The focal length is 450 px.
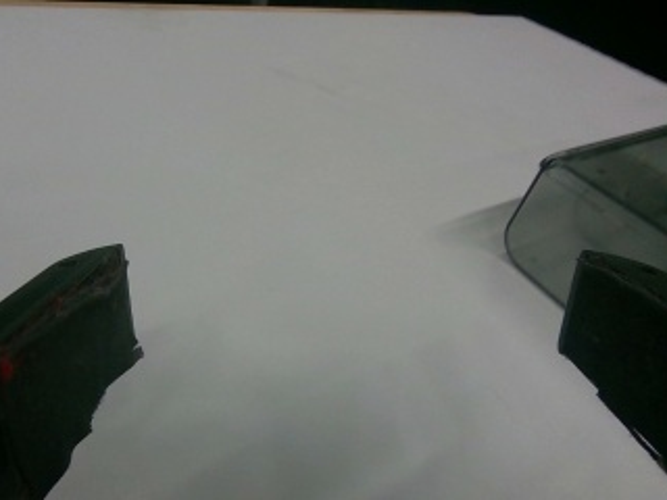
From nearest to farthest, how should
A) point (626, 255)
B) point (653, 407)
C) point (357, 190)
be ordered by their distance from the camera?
point (653, 407) < point (626, 255) < point (357, 190)

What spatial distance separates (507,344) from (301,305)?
0.263 feet

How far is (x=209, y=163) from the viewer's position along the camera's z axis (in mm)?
219

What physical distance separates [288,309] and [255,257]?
28mm

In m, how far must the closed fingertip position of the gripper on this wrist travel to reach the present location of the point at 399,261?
0.088

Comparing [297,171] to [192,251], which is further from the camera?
[297,171]

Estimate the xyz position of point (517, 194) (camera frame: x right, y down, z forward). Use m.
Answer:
(0.104, -0.031, 0.264)

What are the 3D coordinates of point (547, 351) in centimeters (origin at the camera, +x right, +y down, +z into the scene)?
(8.2, 3.9, 17.9)

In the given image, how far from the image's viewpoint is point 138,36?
31.2 centimetres

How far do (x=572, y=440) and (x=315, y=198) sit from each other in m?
0.139

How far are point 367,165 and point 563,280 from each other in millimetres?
112

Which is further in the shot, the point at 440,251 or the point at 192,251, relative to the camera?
the point at 440,251

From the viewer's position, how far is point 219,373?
0.139 meters

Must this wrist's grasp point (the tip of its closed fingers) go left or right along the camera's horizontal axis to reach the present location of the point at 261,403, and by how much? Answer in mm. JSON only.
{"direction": "left", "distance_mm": 24}

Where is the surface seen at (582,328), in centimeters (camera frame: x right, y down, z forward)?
(4.7, 1.5, 8.9)

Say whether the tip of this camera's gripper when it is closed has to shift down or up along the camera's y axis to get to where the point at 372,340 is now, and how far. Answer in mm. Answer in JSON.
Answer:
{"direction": "down", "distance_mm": 25}

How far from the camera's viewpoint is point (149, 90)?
0.850 ft

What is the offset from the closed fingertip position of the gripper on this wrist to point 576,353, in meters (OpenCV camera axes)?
(0.045, 0.013, -0.023)

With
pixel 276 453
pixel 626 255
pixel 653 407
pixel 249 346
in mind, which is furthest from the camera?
pixel 626 255

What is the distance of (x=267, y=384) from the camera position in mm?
140

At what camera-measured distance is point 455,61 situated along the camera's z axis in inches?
16.57

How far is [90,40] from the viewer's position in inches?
11.48

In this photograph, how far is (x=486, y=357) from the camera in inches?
6.67

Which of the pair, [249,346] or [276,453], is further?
[249,346]

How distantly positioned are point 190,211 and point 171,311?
0.054 metres

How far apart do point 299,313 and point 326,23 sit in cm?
35.1

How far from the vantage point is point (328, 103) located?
299 mm
